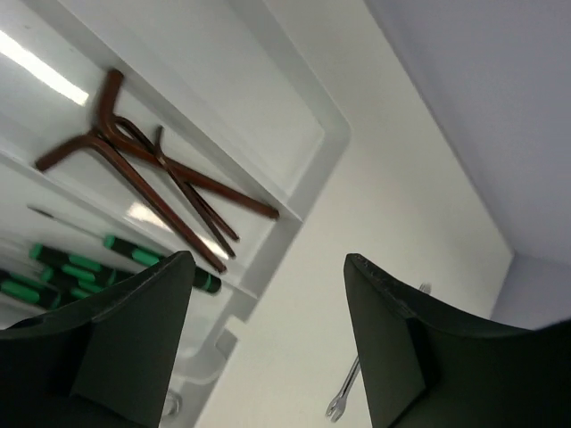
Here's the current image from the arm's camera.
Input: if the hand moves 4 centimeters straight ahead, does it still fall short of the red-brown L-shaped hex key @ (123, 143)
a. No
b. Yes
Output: b
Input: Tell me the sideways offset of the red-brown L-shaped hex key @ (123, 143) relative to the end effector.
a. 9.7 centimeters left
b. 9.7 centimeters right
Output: a
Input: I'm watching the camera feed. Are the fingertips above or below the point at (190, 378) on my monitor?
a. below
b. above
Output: b
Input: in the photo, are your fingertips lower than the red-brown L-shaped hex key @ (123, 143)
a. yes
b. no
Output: a
